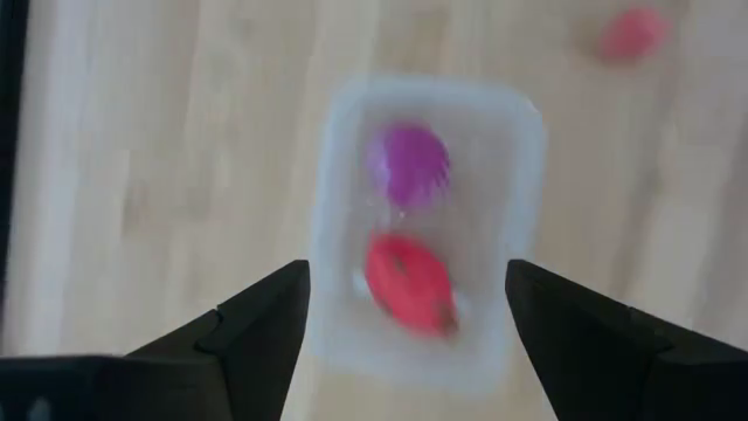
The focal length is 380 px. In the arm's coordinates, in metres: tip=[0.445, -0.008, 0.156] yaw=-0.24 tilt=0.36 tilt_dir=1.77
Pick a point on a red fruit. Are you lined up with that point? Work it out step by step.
Red fruit: pixel (410, 281)
Spot straight below the gripper: (429, 236)
Offset right in the picture ≈ -0.009 m
Offset up in the picture ≈ -0.022 m
Picture right, in the arm's axes = (cos(yaw), sin(yaw)) = (cos(-0.24), sin(-0.24)) = (0.971, -0.238)
Picture up, in the arm's axes = (-sin(yaw), cos(yaw)) = (0.238, 0.971)
Move = offset right · picture right + offset up · picture up = -0.009 · (0.971, -0.238) + (-0.022) · (0.238, 0.971) = (-0.014, -0.019) m
Target = tip + move = (0.445, -0.008) + (-0.014, -0.019) = (0.431, -0.027) m
Distance to move = √((-0.014)² + (-0.019)²) = 0.024 m
Lined up (within 0.02 m)? 0.024 ≥ 0.02, so no
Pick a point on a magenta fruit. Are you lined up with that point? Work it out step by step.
Magenta fruit: pixel (408, 163)
Spot straight below the gripper: (429, 236)
Offset right in the picture ≈ -0.010 m
Offset up in the picture ≈ 0.047 m
Picture right, in the arm's axes = (cos(yaw), sin(yaw)) = (cos(-0.24), sin(-0.24)) = (0.971, -0.238)
Picture up, in the arm's axes = (-sin(yaw), cos(yaw)) = (0.238, 0.971)
Move = offset right · picture right + offset up · picture up = -0.010 · (0.971, -0.238) + 0.047 · (0.238, 0.971) = (0.001, 0.048) m
Target = tip + move = (0.445, -0.008) + (0.001, 0.048) = (0.446, 0.040) m
Distance to move = √(0.001² + 0.048²) = 0.048 m
Lined up (within 0.02 m)? 0.048 ≥ 0.02, so no
